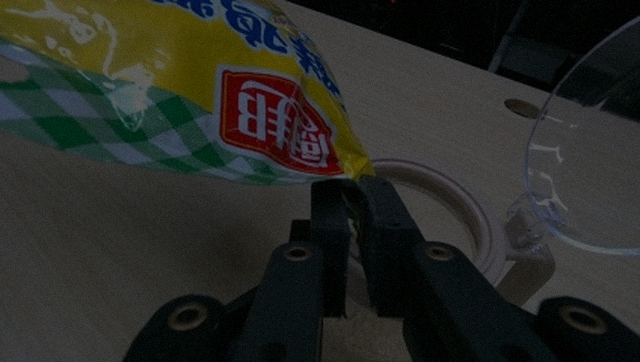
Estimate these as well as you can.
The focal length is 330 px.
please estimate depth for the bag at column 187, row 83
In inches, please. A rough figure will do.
Roughly 3 inches.

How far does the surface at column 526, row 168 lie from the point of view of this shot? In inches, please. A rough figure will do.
Roughly 5 inches.

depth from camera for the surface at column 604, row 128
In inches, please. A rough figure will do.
Roughly 5 inches.

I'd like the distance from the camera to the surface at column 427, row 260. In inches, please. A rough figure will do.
Roughly 3 inches.

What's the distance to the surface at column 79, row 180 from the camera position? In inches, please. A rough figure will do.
Roughly 10 inches.

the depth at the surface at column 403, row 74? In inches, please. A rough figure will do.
Roughly 18 inches.

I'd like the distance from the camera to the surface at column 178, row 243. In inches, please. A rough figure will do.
Roughly 9 inches.

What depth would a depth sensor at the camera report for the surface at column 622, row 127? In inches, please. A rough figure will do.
Roughly 5 inches.

